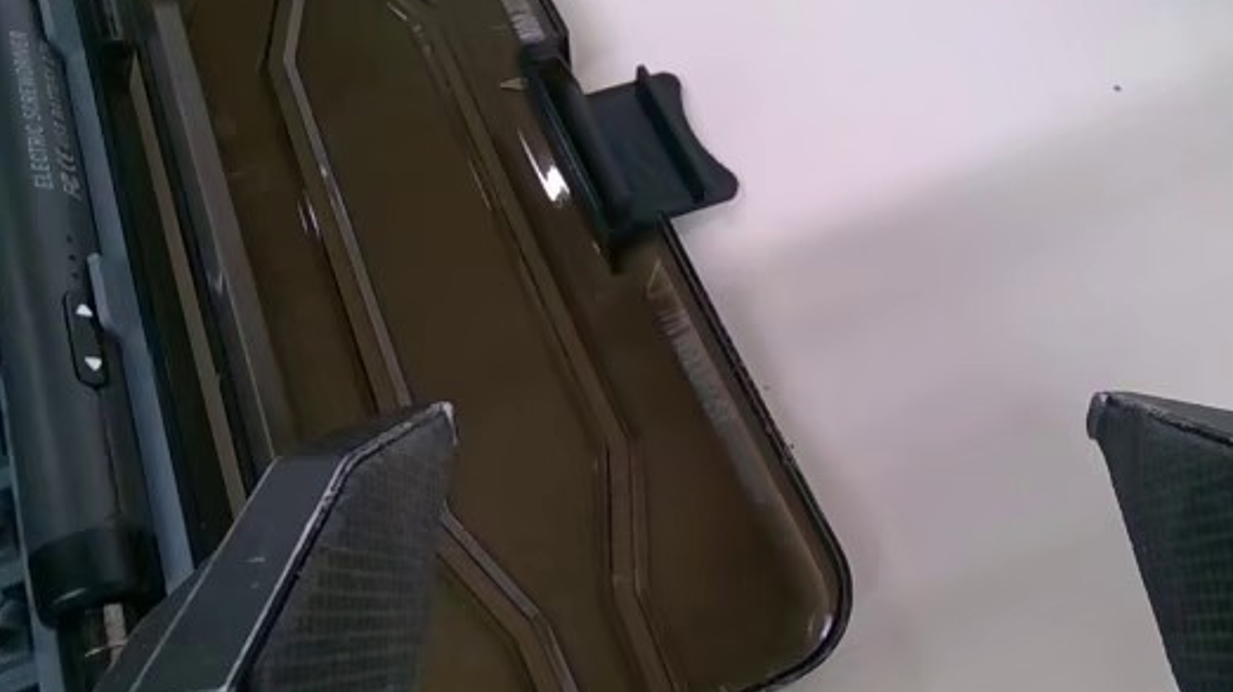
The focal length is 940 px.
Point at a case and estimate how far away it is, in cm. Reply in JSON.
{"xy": [350, 201], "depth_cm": 18.4}
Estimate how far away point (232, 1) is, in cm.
21.0
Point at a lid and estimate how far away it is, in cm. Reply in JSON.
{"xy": [402, 225], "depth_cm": 18.2}
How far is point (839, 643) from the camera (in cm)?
14.7
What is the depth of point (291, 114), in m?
0.194
